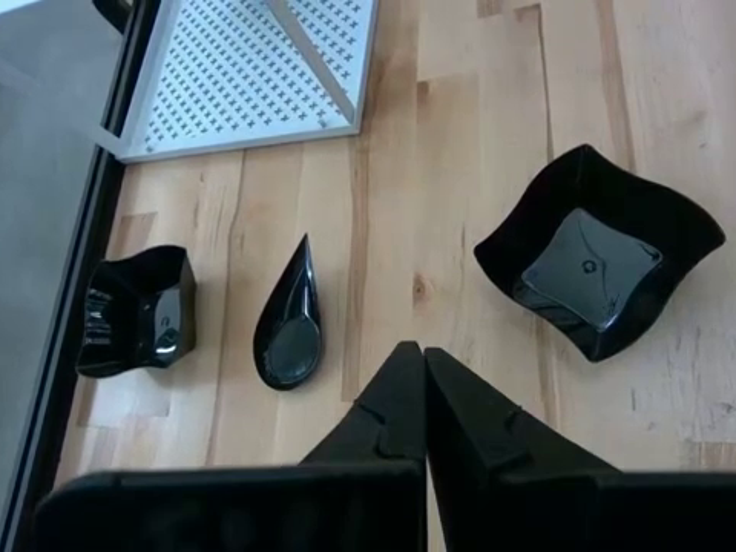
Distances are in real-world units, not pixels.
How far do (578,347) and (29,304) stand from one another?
2064 millimetres

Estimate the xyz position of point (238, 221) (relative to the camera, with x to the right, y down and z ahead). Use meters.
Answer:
(-0.097, -0.041, 0.377)

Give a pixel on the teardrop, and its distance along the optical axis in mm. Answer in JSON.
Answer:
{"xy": [290, 313], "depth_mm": 317}

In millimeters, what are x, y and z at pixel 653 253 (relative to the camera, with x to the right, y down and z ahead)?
(146, -11, 248)

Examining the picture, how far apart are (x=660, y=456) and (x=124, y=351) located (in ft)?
1.121

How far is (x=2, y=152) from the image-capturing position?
87.29 inches

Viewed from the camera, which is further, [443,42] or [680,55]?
[443,42]

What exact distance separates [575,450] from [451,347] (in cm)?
22.3

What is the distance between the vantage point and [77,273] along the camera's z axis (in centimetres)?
40.4

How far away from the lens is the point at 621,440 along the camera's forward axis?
0.779ft

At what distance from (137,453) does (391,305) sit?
0.208 m

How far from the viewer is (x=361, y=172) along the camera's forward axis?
0.347 meters

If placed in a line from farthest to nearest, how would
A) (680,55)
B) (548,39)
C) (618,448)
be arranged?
1. (548,39)
2. (680,55)
3. (618,448)

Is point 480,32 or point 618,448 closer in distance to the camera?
point 618,448

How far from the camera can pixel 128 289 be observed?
1.218ft

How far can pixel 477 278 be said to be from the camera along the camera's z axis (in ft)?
0.955

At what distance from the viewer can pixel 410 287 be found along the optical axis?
0.306 m

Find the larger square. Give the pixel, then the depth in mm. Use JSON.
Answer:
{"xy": [598, 269], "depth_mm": 261}

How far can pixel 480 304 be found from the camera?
0.938ft
